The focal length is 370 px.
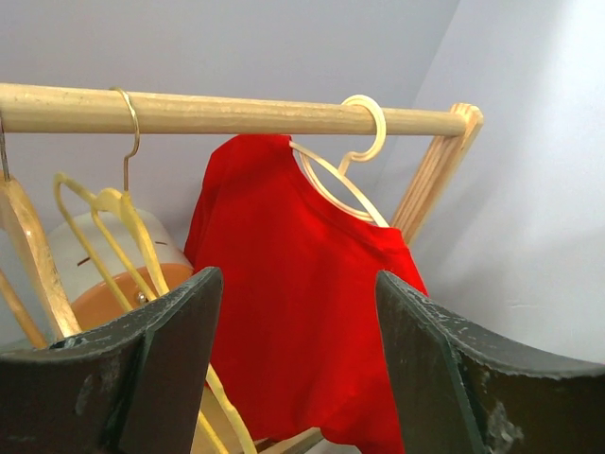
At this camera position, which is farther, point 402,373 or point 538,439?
point 402,373

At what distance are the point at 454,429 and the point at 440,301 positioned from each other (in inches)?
37.22

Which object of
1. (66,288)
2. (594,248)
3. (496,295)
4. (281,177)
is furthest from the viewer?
(496,295)

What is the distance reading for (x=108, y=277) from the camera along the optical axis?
0.515 m

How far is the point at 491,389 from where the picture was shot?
0.256 feet

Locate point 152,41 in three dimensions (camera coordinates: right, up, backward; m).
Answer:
(-0.204, 0.259, -0.503)

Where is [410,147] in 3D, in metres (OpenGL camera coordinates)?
(0.280, 0.211, -0.948)

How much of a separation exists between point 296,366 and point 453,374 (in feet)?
1.401

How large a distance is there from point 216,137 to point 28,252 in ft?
1.550

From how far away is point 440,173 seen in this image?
498 millimetres

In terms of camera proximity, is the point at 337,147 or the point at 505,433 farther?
the point at 337,147

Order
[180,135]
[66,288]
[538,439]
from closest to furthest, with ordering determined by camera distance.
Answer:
[538,439] < [66,288] < [180,135]

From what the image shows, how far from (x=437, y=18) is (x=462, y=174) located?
343 mm

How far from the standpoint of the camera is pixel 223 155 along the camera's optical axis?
0.533 meters

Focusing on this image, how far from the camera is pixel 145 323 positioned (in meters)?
0.101

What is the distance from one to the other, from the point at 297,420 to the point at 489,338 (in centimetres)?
48.0

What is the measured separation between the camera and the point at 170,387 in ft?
0.351

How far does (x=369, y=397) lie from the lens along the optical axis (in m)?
0.424

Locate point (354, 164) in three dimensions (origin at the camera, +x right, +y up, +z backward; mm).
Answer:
(137, 168, -950)

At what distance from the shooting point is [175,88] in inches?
22.31

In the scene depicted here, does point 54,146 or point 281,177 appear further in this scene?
point 54,146

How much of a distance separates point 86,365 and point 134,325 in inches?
0.98

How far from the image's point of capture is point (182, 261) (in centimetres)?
59.8
